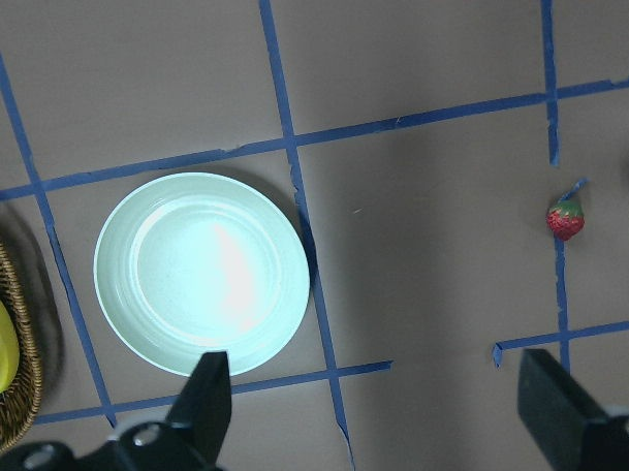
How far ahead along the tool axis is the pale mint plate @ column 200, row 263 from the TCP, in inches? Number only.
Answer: 11.7
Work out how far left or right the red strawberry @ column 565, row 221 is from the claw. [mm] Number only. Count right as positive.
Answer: +186
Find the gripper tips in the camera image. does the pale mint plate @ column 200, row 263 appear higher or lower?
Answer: higher
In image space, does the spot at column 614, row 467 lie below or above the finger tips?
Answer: below
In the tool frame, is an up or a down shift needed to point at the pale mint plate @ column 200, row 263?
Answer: down
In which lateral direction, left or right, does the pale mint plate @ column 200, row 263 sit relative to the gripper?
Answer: left
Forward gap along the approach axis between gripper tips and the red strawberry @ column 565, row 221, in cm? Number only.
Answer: 28.6
